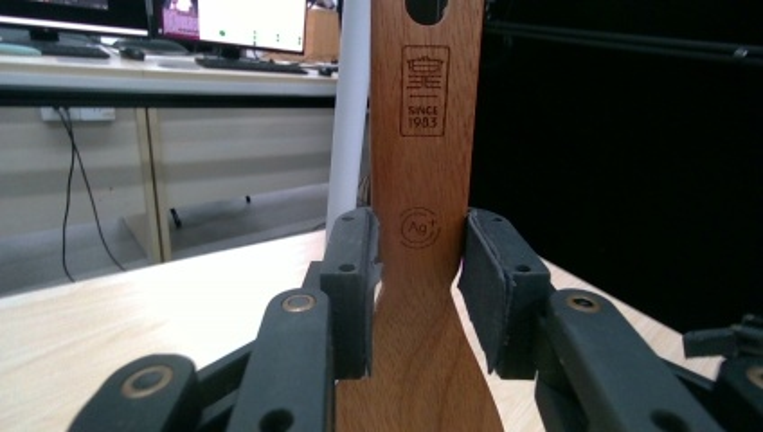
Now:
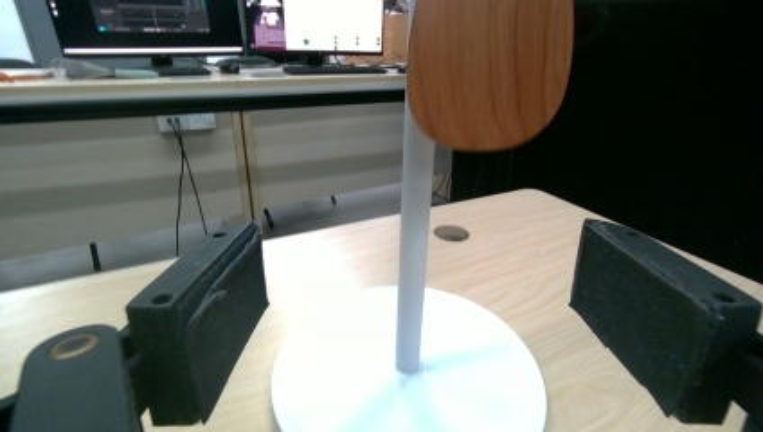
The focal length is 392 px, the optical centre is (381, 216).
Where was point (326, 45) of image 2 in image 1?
[244, 39]
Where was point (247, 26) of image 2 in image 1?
[154, 7]
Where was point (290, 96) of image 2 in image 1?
[204, 95]
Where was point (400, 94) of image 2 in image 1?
[322, 101]
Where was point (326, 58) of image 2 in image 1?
[244, 52]
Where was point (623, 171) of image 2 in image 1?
[520, 185]
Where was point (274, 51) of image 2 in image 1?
[185, 39]
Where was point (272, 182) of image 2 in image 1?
[181, 181]
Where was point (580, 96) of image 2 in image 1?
[487, 114]
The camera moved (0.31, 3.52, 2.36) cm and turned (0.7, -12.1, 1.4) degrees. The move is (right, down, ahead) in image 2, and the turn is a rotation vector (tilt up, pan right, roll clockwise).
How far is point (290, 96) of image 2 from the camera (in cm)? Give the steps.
In image 1: (204, 95)
Lens distortion: small
Corrected for the turn = (204, 95) rotated by (-0.7, 12.1, -1.4) degrees = (294, 111)
Disparity in y = 111 - 96 = 15 px
Pixels from centre = 111 - 216 = -105 px
Depth = (focal length · move down - pixels from centre · move ahead) / disparity = (392 · 3.52 - (-105) · 2.36) / 15 = (1379.84 - (-247.8)) / 15 = 1627.64 / 15 = 108.5 cm
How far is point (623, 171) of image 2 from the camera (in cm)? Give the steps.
In image 1: (520, 185)
Lens distortion: small
Corrected for the turn = (520, 185) rotated by (-0.7, 12.1, -1.4) degrees = (621, 182)
Disparity in y = 182 - 171 = 11 px
Pixels from centre = 182 - 216 = -34 px
Depth = (focal length · move down - pixels from centre · move ahead) / disparity = (392 · 3.52 - (-34) · 2.36) / 11 = (1379.84 - (-80.24)) / 11 = 1460.08 / 11 = 132.7 cm
